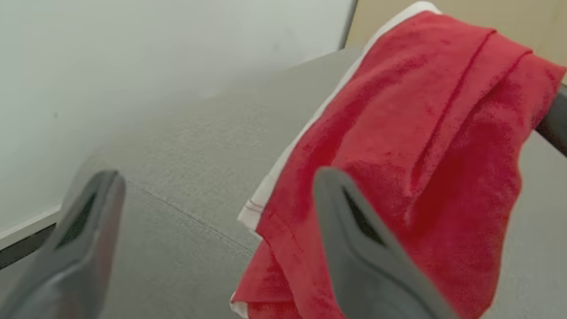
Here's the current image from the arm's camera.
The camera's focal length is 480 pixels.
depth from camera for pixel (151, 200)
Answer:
49.3 cm
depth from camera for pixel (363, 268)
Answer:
8.5 cm
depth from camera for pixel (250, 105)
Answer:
69.0 cm
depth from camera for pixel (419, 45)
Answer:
23.3 cm
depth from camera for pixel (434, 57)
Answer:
22.5 cm
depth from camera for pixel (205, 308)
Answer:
45.4 cm
